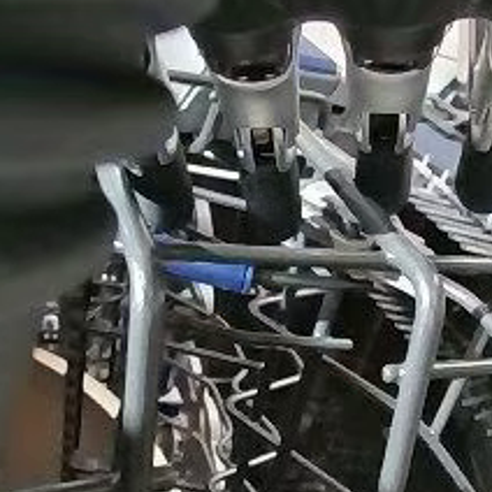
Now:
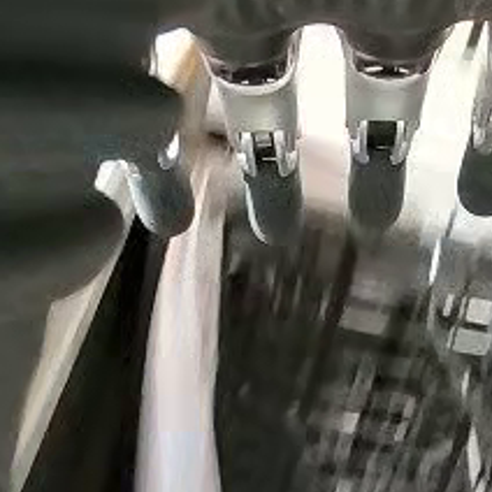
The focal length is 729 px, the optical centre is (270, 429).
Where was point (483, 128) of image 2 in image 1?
on the gripper
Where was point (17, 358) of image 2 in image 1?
on the gripper
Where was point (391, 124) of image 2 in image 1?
on the gripper
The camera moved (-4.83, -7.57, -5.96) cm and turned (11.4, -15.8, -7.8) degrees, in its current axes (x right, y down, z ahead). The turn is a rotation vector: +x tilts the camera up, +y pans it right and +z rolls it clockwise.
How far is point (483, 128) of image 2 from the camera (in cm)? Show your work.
Match in image 1: it moves with the camera, so can't triangulate
Depth by eye: about 14.8 cm
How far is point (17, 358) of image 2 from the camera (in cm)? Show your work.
Match in image 1: it moves with the camera, so can't triangulate
Depth by eye: about 7.2 cm
